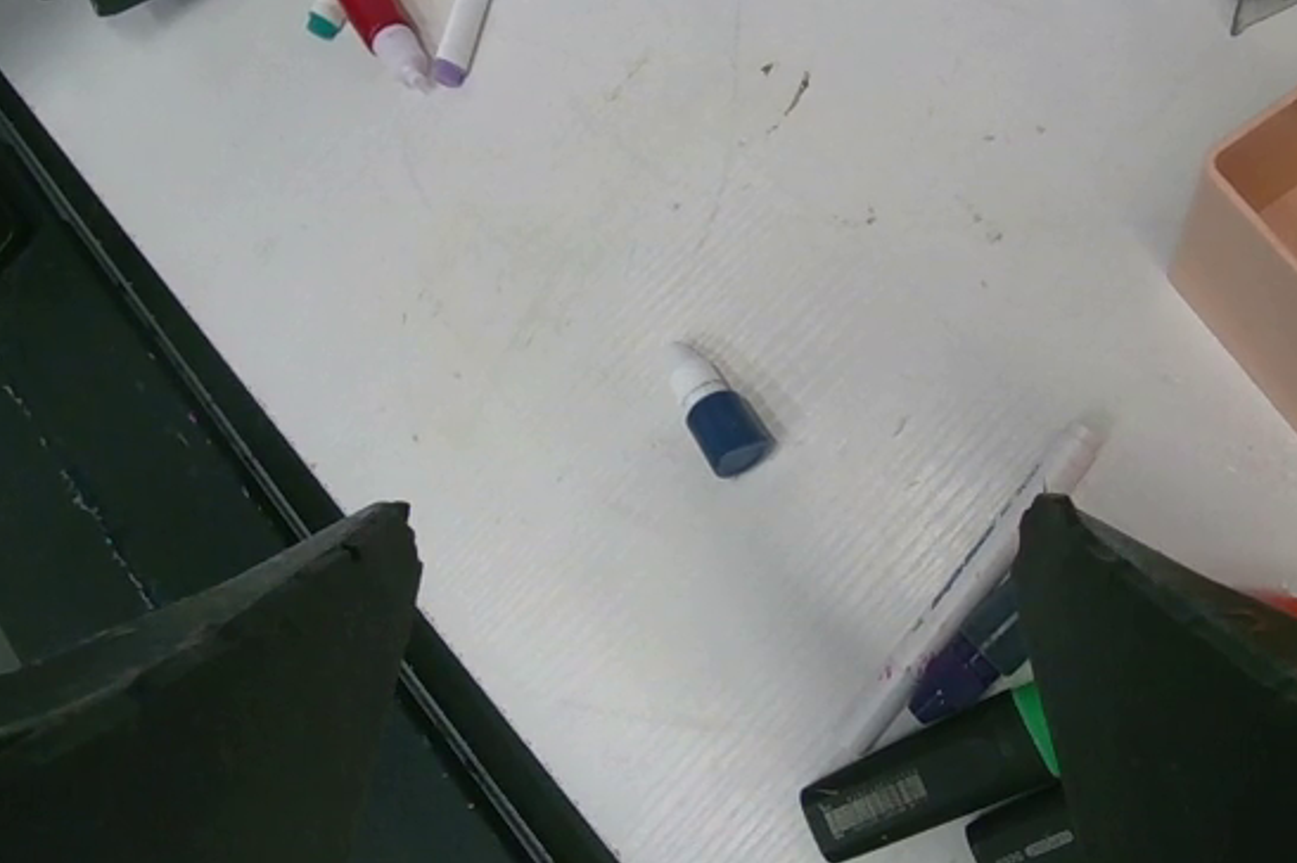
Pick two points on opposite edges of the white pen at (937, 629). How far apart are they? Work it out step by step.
Real size ≈ 13.1 cm
Edges: (836, 763), (1090, 429)
Size in pixels = sqrt((1090 - 836)^2 + (763 - 429)^2) = 420 px
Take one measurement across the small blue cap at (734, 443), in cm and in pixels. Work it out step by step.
Real size ≈ 2.7 cm
Edges: (705, 399), (751, 468)
Size in pixels = sqrt((751 - 705)^2 + (468 - 399)^2) = 83 px
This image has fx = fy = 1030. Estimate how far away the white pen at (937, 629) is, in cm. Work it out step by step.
Distance from the camera = focal length * real size / size in pixels = 1030 * 13.1 / 420 = 32.1 cm
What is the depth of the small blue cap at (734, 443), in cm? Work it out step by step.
Distance from the camera = focal length * real size / size in pixels = 1030 * 2.7 / 83 = 33.5 cm
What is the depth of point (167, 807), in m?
0.083
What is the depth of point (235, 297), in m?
0.431
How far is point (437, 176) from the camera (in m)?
0.410
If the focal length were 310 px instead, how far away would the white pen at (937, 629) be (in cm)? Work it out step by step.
Distance from the camera = focal length * real size / size in pixels = 310 * 13.1 / 420 = 9.7 cm
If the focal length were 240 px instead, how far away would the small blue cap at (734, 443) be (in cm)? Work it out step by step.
Distance from the camera = focal length * real size / size in pixels = 240 * 2.7 / 83 = 7.8 cm
